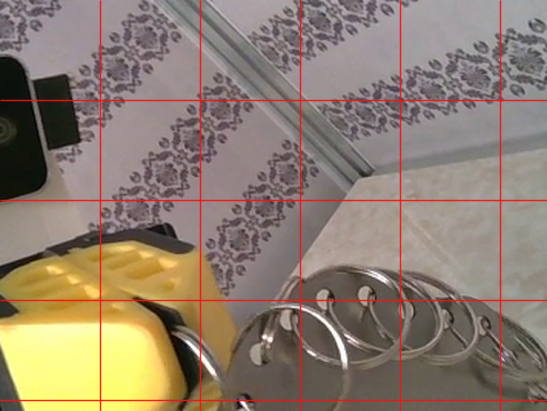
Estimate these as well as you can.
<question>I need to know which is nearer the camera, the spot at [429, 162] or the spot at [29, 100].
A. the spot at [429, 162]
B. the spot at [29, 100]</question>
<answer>B</answer>
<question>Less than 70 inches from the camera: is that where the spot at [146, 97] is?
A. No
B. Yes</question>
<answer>B</answer>
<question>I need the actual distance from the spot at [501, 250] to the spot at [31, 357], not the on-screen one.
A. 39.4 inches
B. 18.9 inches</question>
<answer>B</answer>
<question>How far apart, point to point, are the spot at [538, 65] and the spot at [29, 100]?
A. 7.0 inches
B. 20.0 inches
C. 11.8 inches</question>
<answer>B</answer>
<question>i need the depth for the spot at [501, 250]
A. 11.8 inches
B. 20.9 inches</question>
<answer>B</answer>
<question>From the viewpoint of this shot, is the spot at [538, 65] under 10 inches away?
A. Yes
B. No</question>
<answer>B</answer>
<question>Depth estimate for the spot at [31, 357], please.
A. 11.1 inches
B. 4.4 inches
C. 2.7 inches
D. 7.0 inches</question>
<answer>B</answer>
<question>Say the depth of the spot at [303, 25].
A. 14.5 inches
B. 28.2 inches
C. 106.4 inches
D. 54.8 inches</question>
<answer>B</answer>
